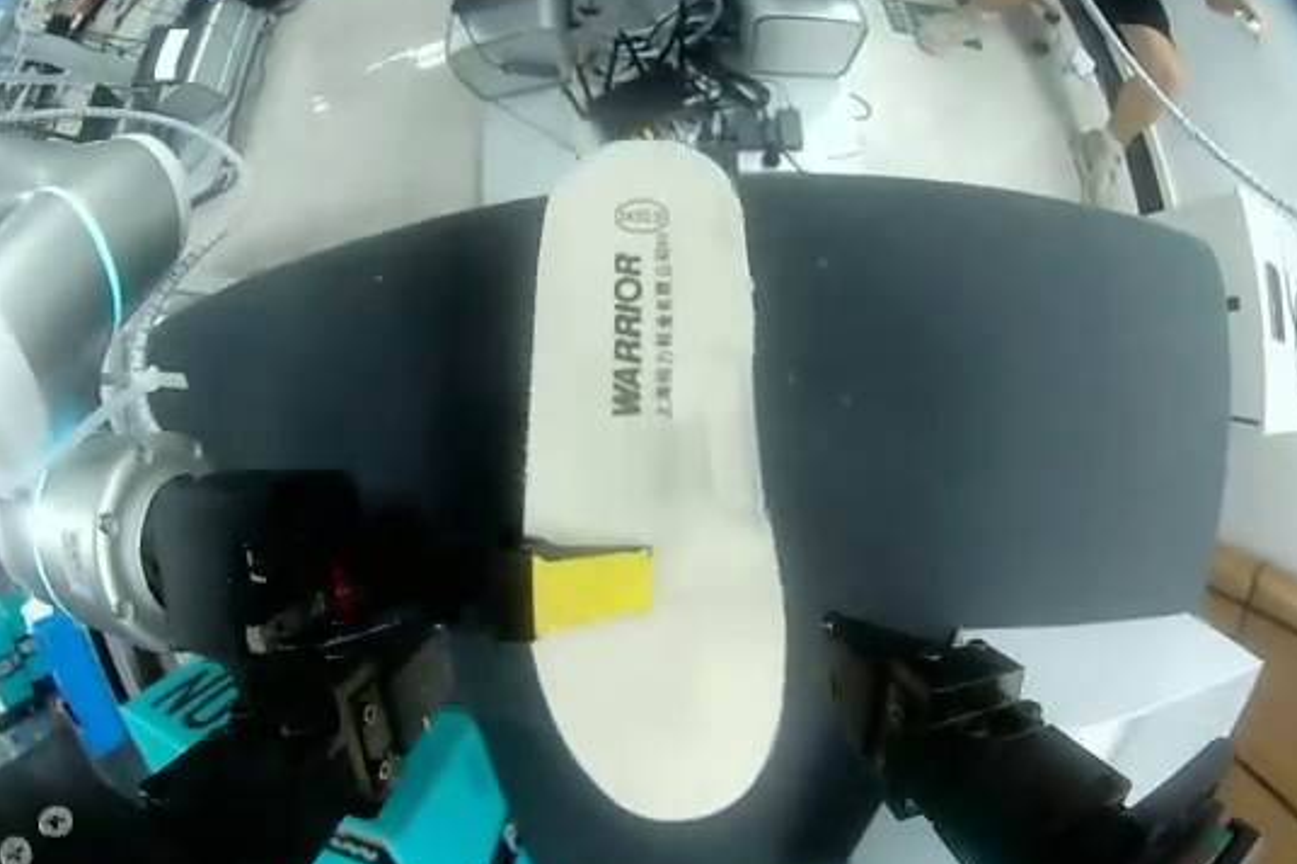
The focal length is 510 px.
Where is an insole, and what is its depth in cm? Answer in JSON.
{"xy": [652, 456], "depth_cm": 15.4}
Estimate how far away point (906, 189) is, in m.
0.28
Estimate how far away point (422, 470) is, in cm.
34.5
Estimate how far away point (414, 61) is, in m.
0.99
